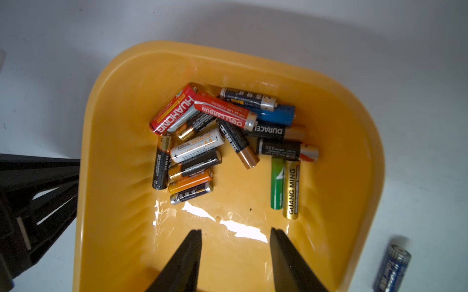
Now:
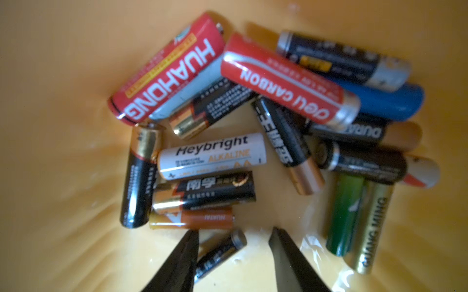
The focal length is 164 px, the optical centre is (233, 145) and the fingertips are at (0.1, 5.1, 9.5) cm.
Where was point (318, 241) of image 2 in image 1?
[265, 202]
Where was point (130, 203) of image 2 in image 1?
[157, 175]
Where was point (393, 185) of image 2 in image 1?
[298, 162]
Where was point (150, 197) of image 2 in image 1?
[167, 172]
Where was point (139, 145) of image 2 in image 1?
[161, 143]
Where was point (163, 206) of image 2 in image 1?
[173, 175]
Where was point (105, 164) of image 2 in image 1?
[145, 154]
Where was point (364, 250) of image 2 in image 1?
[288, 203]
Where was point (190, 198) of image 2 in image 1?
[186, 170]
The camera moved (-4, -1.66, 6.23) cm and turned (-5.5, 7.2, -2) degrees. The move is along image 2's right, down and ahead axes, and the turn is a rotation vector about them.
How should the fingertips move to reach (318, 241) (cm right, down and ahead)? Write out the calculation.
Match in image 1: (265, 202)
Lens distortion: small
Corrected for the turn = (265, 202) rotated by (5.5, -7.2, 2) degrees = (242, 185)
Disparity in x = 242 - 318 = -76 px
Pixels from centre = 242 - 233 = 9 px
Depth = (focal length * move right - pixels from centre * move ahead) / disparity = (164 * (-4) - 9 * 6.23) / (-76) = (-656 - 56.07) / (-76) = -712.07 / (-76) = 9.4 cm
Right of the camera ≈ 4.9 cm
Down from the camera ≈ 5.2 cm
Offset = (right, down, depth) - fingertips = (4.9, 5.2, 9.4) - (0.1, 5.1, 9.5) = (4.8, 0.1, -0.1) cm
Would closing now pinch that exact spot? maybe
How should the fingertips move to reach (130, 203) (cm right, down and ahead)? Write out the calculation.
Match in image 1: (157, 175)
Lens distortion: small
Corrected for the turn = (157, 175) rotated by (5.5, -7.2, 2) degrees = (131, 157)
Disparity in y = 157 - 203 = -46 px
Pixels from centre = 157 - 145 = 12 px
Depth = (focal length * move down - pixels from centre * move ahead) / disparity = (164 * (-1.66) - 12 * 6.23) / (-46) = (-272.24 - 74.76) / (-46) = -347 / (-46) = 7.5 cm
Right of the camera ≈ -4.7 cm
Down from the camera ≈ 2.5 cm
Offset = (right, down, depth) - fingertips = (-4.7, 2.5, 7.5) - (0.1, 5.1, 9.5) = (-4.8, -2.6, -2.0) cm
Would closing now pinch that exact spot? no
